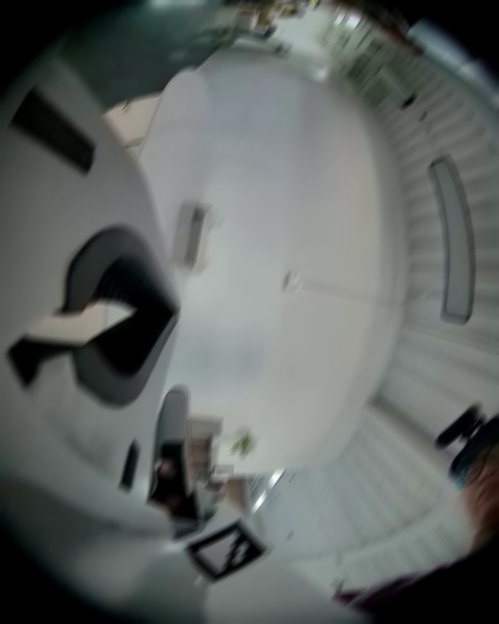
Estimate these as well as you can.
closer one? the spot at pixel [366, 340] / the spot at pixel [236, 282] The spot at pixel [236, 282].
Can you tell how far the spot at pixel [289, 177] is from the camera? 0.674 m.
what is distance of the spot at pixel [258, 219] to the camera 0.693 m.
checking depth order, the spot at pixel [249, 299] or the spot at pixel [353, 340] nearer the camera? The spot at pixel [249, 299].
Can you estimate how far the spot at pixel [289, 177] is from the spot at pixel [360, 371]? 1.411 m.
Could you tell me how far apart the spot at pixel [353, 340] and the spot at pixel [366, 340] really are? 0.149 m.
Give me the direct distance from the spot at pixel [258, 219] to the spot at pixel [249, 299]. 0.428 m.
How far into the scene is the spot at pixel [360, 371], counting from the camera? 0.929 m.
